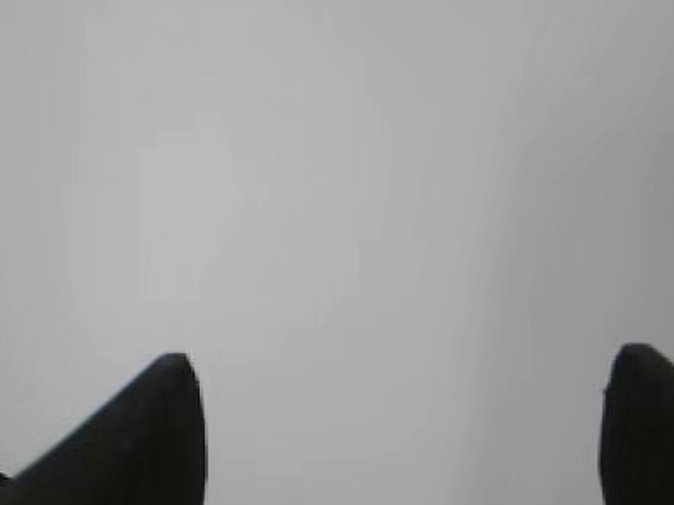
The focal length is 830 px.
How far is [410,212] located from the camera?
12.75 inches

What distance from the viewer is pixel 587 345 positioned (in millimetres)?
323

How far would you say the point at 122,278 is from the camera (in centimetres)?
33.8

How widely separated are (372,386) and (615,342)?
0.097 meters

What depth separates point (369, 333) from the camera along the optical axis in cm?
33.1

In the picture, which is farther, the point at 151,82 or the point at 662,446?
the point at 151,82

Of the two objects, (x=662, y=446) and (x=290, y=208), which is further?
(x=290, y=208)

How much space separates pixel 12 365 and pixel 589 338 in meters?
0.228

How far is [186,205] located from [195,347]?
0.184 ft

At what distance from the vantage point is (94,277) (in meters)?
0.339

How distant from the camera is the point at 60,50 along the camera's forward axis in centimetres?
32.9

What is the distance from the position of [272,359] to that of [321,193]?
6.9 centimetres

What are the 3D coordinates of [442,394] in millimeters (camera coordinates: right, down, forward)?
(42, 57, 332)

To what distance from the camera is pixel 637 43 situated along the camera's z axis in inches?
12.10

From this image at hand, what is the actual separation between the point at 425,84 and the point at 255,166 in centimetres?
7.3

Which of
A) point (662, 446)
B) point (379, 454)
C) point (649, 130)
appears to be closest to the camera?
point (662, 446)

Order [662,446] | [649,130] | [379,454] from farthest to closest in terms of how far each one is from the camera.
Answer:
1. [379,454]
2. [649,130]
3. [662,446]

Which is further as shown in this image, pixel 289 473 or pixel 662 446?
pixel 289 473

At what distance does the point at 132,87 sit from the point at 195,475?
0.239 metres

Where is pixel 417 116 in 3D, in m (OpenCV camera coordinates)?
(0.031, -0.052, 0.319)

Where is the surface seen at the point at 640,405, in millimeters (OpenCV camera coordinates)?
(38, 19, 102)

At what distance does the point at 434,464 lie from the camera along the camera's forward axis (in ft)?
1.101

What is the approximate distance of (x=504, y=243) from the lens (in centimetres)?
32.2
